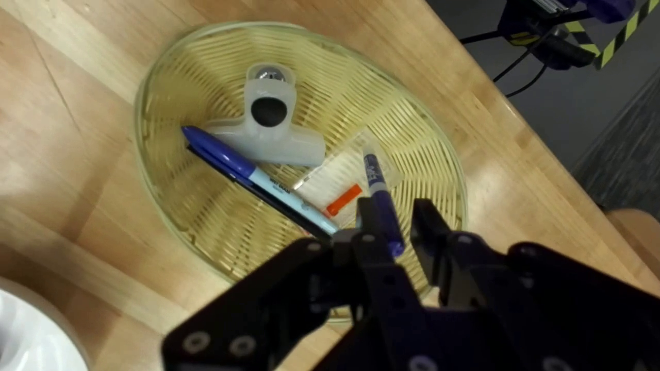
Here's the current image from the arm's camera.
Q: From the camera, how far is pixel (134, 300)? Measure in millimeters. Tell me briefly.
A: The estimated depth of pixel (134, 300) from the camera is 293 millimeters.
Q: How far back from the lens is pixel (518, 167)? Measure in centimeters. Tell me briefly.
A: Relative to the camera, pixel (518, 167) sits at a depth of 34.6 centimeters.
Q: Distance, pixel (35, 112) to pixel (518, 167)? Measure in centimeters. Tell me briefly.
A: Straight-line distance, pixel (35, 112) to pixel (518, 167): 37.9 centimeters.
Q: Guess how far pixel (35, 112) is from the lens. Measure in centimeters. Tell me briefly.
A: Relative to the camera, pixel (35, 112) sits at a depth of 25.0 centimeters.
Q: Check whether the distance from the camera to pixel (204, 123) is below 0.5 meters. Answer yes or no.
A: Yes.
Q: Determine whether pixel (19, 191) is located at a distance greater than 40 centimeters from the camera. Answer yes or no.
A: No.
